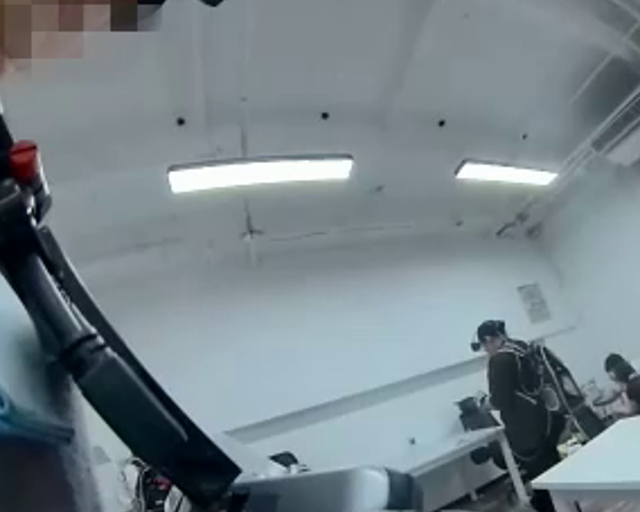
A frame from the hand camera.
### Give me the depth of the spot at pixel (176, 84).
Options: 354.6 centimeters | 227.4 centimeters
227.4 centimeters

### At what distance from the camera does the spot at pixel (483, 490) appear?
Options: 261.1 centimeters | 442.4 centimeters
261.1 centimeters

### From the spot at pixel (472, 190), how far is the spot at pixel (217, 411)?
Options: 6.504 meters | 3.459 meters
3.459 meters

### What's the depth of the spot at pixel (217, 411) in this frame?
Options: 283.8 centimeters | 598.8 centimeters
283.8 centimeters

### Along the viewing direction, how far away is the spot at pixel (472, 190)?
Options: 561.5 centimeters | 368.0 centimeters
368.0 centimeters

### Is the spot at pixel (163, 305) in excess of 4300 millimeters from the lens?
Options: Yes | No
No

